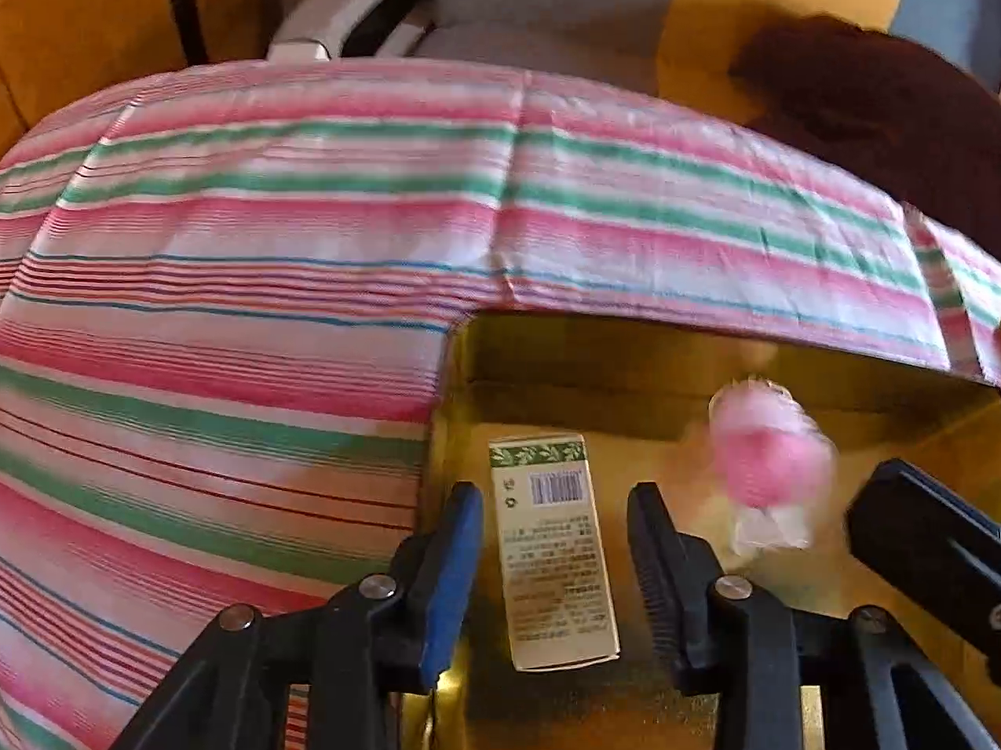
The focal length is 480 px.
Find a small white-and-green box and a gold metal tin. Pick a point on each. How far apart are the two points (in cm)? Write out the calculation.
Small white-and-green box: at (553, 550), depth: about 13.0 cm
Gold metal tin: at (950, 440), depth: about 20.4 cm
Gap across the image: about 22.4 cm
Depth gap = 20.4 - 13.0 = 7.4 cm
Total distance = sqrt(gap across the image^2 + depth gap^2) = sqrt(22.4^2 + 7.4^2) = 23.6 cm
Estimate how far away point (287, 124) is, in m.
0.23
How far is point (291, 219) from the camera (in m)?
0.20
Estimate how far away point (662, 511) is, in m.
0.10
